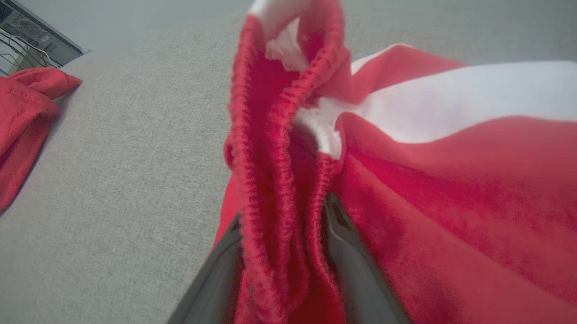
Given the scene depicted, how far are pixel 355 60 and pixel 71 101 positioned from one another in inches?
12.82

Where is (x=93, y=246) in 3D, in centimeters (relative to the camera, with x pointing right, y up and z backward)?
(-14.9, -5.1, -16.5)

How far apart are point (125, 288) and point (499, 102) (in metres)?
0.230

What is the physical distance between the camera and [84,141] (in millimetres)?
220

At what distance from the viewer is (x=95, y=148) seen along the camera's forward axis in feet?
0.687

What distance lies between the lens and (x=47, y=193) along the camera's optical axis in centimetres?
21.7

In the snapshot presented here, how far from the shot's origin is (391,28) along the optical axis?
0.453ft

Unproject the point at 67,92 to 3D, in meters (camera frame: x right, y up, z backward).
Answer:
(-0.276, 0.109, -0.267)

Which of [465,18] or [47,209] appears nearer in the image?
[465,18]

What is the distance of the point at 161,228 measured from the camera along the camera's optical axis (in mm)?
142

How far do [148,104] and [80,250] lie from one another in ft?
0.445

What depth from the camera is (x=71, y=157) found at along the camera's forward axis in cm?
21.9

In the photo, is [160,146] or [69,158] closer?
[160,146]

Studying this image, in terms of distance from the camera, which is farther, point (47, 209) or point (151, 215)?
point (47, 209)

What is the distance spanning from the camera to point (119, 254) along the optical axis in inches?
5.91

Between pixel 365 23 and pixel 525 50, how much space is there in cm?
9.0

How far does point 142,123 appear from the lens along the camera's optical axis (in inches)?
7.79
